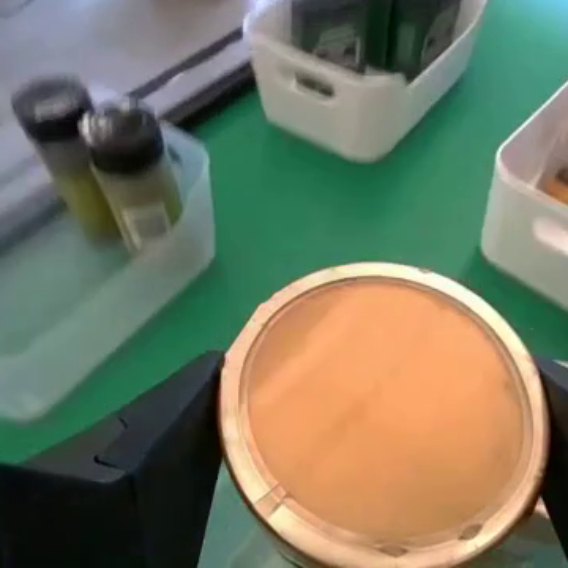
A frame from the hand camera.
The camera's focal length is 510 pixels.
> From the camera's view, does putting your hand on the left side of the lid located at column 231, row 434 and pushing move the lid located at column 231, row 434 toward the wide tan-topped round jar located at column 377, row 396?
yes
> If the wide tan-topped round jar located at column 377, row 396 is struck on the side facing away from the lid located at column 231, row 434, which way does it get knocked from the camera's view, left or right?
left
